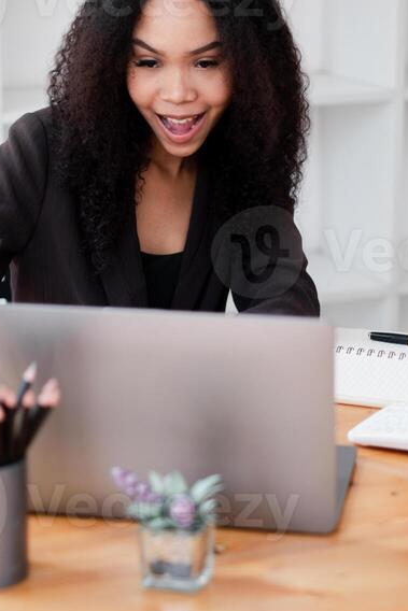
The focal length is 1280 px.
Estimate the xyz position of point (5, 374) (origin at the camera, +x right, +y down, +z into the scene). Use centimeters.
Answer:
(-21, 7, 133)

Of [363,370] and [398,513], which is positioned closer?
[398,513]

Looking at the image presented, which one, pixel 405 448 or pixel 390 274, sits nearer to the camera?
pixel 405 448

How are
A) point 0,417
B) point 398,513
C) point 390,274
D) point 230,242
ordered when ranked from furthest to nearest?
1. point 390,274
2. point 230,242
3. point 398,513
4. point 0,417

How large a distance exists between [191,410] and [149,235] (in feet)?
2.96

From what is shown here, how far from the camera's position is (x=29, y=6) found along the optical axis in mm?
3188

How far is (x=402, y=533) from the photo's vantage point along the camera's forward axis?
4.50ft

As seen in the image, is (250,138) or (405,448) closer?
(405,448)

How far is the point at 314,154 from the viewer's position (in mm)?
3564

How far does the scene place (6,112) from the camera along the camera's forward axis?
2915 millimetres

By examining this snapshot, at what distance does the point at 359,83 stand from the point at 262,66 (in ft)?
4.61

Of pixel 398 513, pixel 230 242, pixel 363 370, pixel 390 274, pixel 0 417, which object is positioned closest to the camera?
pixel 0 417

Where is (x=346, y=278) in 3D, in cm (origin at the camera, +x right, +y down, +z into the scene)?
(37, -7, 337)

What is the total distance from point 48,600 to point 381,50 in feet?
7.71

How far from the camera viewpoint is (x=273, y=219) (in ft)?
7.10

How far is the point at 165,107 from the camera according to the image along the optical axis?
1.96 metres

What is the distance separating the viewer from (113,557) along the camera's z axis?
1.30 metres

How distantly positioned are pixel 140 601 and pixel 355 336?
33.6 inches

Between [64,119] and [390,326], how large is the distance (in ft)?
5.01

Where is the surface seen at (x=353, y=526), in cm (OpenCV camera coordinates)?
(16, 24, 138)

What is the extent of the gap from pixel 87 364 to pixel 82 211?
82 cm

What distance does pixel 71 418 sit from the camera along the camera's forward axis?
133cm

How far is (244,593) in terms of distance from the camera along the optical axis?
1.23m
